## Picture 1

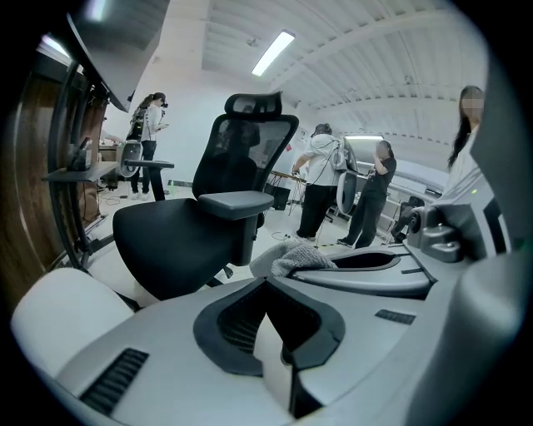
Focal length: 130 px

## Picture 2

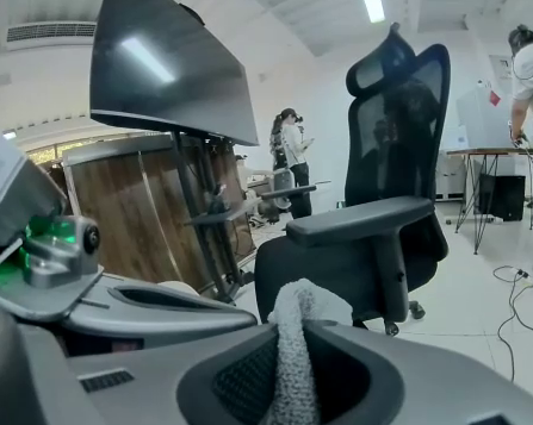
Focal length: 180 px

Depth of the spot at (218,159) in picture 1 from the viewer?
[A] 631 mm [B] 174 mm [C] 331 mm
A
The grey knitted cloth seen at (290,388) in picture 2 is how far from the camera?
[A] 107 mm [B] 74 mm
B
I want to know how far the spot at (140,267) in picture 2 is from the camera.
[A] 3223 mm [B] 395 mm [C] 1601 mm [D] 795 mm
D
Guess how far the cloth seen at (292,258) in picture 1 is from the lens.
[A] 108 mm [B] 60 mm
A
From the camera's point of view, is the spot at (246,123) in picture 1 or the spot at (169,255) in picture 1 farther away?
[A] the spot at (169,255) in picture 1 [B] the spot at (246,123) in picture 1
B
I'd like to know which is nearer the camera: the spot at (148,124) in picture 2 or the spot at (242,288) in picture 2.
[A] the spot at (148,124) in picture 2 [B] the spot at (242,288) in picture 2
A
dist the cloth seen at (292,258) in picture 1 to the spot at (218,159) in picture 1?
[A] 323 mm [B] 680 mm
B
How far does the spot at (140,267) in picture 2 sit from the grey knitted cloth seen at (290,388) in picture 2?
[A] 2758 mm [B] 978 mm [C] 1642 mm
B
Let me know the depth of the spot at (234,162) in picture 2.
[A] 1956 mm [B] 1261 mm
B
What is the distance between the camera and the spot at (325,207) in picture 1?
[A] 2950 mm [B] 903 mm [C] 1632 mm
C
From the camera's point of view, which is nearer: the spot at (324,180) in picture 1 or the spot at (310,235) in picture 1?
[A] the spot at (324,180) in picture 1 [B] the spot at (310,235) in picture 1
A
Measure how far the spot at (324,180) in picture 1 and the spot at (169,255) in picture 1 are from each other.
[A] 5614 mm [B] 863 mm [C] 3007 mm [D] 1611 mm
D
